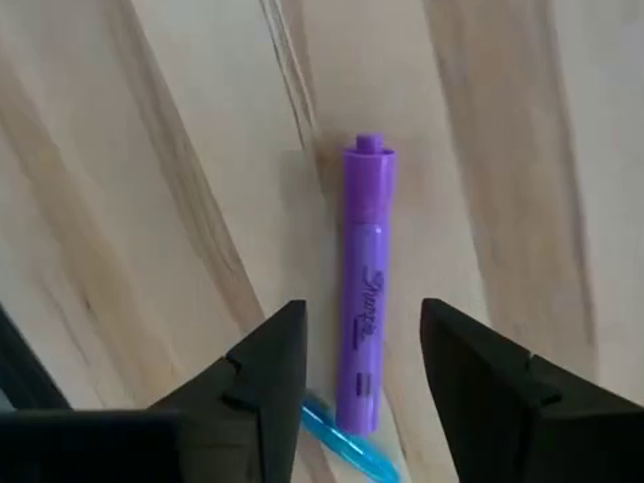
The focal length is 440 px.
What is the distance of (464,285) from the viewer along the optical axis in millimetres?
177

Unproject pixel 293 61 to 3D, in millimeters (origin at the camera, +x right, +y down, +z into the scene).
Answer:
(-9, -59, 143)

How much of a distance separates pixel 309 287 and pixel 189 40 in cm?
9.7

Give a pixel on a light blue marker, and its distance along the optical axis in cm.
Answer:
[346, 443], 19.0 cm

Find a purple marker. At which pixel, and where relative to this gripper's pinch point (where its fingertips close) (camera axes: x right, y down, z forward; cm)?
(365, 290), offset (0.4, -0.1, 4.9)

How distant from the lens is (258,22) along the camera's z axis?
0.138 metres

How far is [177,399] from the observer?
2.40 inches

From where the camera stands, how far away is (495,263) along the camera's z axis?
0.175 m

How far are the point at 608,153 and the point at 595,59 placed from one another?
0.115 feet

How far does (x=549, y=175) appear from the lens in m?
0.163

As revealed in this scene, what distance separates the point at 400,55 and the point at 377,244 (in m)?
0.064

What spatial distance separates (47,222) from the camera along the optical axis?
0.156m

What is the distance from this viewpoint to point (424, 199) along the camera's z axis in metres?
0.163

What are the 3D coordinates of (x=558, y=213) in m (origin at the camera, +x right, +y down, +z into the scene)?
(0.093, -0.011, 0.169)

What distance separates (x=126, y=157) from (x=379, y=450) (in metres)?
0.169

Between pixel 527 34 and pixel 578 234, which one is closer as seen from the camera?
pixel 527 34

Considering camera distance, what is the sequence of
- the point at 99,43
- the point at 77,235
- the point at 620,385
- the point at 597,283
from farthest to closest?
1. the point at 620,385
2. the point at 597,283
3. the point at 77,235
4. the point at 99,43

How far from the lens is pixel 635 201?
0.169m

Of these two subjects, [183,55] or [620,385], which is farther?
[620,385]
